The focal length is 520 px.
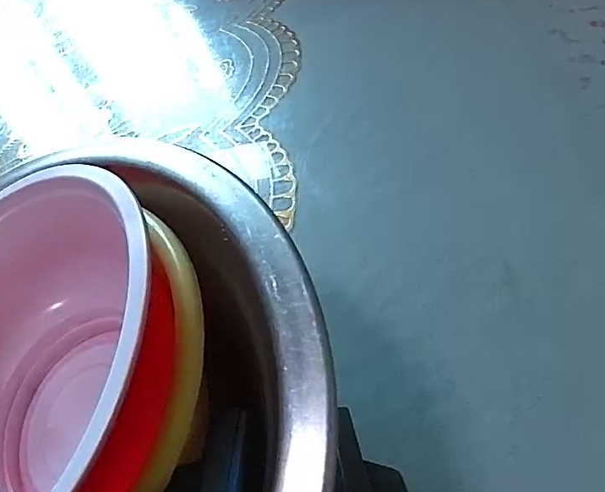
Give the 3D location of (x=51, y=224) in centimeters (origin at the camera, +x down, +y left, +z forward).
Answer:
(-0.7, 7.3, 13.9)

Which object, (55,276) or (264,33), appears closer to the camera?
(55,276)

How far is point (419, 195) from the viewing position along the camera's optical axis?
6.96 inches

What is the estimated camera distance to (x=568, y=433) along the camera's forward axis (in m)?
0.12

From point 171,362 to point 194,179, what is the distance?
0.171ft

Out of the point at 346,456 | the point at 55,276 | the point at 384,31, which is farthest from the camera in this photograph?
the point at 384,31

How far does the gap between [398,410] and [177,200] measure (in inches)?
3.23

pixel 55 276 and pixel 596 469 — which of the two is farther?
pixel 55 276

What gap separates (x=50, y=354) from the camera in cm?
15.2

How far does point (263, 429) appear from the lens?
9.8 cm

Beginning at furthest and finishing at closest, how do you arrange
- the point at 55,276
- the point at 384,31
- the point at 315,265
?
the point at 384,31, the point at 315,265, the point at 55,276

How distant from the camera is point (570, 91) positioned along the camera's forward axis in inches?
7.36

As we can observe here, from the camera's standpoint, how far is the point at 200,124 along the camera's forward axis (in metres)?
0.23

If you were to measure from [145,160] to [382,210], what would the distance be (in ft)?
0.27

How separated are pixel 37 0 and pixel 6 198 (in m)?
0.45

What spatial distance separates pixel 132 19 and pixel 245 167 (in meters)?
0.21

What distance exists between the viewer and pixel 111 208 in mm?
120

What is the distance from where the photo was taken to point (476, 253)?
0.518ft

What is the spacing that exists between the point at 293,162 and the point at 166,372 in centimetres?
12.6

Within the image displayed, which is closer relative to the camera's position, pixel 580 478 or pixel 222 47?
pixel 580 478

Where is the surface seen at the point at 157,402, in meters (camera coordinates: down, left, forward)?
(0.028, 0.026, 0.086)

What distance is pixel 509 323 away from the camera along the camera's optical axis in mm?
142

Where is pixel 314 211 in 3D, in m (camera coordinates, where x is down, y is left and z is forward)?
(-0.012, -0.004, 0.185)
